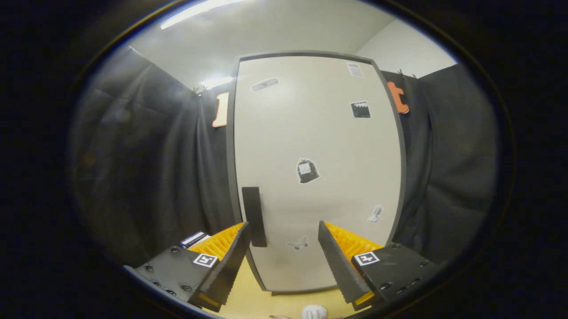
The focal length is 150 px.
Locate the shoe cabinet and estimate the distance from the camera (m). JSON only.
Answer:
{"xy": [317, 173], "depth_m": 0.264}

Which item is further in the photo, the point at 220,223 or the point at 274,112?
the point at 220,223

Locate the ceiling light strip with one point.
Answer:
(195,12)

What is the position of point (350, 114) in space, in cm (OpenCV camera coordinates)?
(13.1, -12.1, 26.4)

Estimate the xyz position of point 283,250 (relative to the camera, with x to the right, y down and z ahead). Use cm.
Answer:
(-0.9, 21.6, 27.1)

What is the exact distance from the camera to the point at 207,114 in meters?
0.977

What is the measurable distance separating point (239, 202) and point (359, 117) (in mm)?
314

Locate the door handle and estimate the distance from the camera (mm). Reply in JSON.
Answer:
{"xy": [254, 216], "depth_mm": 256}

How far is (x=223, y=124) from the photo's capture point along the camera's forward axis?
947 millimetres

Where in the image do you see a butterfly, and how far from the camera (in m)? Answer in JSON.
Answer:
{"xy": [297, 245], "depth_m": 0.269}

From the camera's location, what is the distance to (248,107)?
27.0 cm

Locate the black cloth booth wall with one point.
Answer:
[146,168]

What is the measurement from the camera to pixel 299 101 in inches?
10.55

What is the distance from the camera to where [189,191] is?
0.846 meters

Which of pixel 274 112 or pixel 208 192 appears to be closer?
pixel 274 112

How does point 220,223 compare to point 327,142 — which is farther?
point 220,223

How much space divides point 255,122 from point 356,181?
239 mm

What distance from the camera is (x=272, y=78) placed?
0.891 feet

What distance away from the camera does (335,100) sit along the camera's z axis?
26.6cm

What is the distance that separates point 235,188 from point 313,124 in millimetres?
204

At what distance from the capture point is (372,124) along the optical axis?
262mm

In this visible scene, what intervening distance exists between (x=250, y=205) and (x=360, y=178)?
0.722 feet

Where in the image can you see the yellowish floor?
[248, 301]
